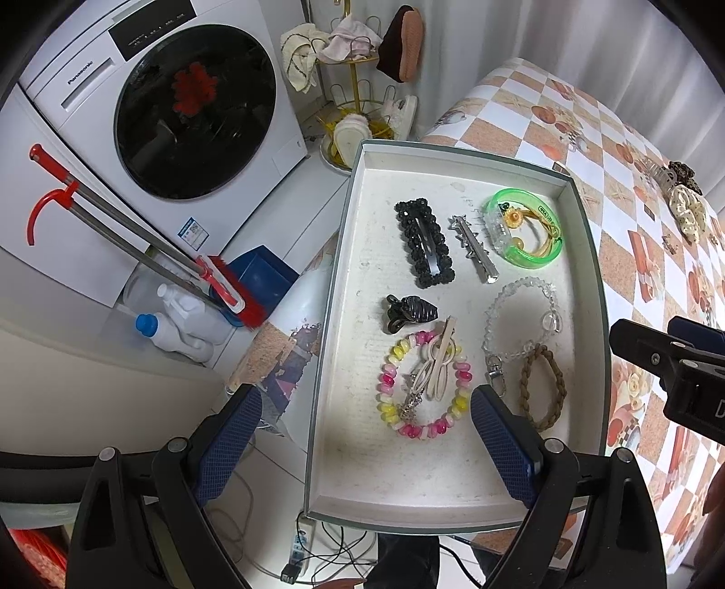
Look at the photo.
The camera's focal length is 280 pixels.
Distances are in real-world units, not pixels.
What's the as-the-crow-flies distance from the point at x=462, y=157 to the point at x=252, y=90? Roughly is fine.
72 centimeters
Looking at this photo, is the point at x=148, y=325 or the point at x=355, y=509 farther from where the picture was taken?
The point at x=148, y=325
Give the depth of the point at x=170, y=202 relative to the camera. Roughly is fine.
58 centimeters
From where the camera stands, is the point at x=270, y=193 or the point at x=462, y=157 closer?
The point at x=462, y=157
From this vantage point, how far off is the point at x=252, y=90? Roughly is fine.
56 centimeters
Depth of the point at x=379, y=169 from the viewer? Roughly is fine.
24 centimeters
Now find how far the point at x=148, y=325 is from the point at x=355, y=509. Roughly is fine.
72 centimeters
